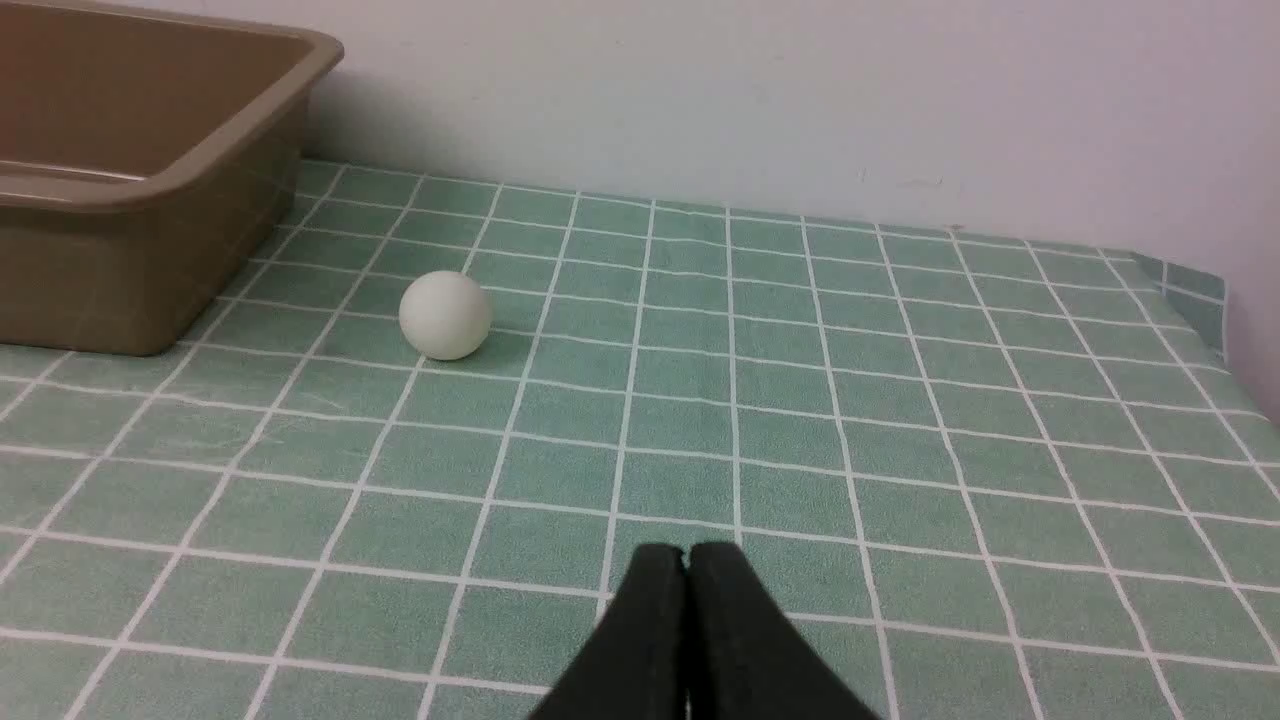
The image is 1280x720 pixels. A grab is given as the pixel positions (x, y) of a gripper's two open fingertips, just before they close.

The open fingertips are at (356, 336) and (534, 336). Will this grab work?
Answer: Yes

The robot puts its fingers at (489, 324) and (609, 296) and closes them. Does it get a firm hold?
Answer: No

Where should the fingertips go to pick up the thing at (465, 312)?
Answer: [[368, 337], [523, 339]]

